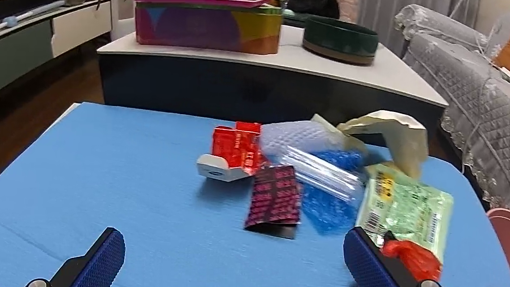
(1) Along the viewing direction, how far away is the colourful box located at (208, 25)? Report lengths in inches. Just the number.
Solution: 15.3
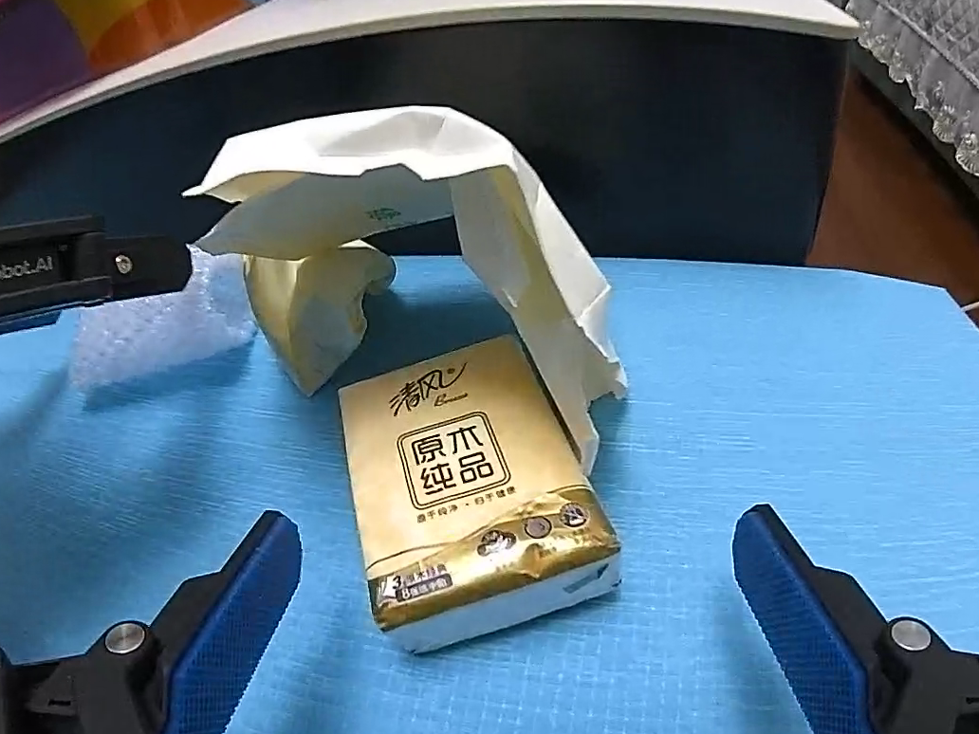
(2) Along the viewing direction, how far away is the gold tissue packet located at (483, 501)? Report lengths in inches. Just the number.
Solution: 4.9
